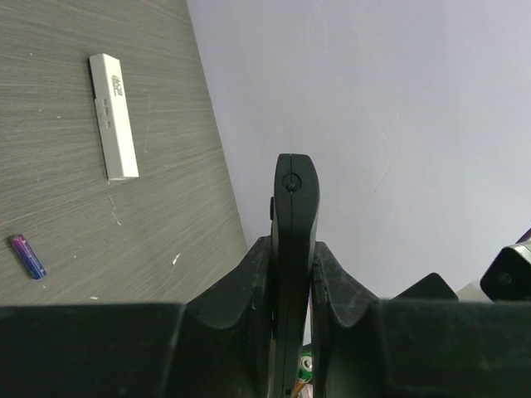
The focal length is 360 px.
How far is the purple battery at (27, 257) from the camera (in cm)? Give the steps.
True span: about 4.4 cm
Endpoints: (14, 236), (40, 277)
Apparent span = sqrt((40 - 14)^2 + (277 - 236)^2) = 49 px
Depth = focal length * true span / apparent span = 360 * 4.4 / 49 = 32.3 cm
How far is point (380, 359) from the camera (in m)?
0.034
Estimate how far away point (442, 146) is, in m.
0.751
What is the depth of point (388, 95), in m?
0.744
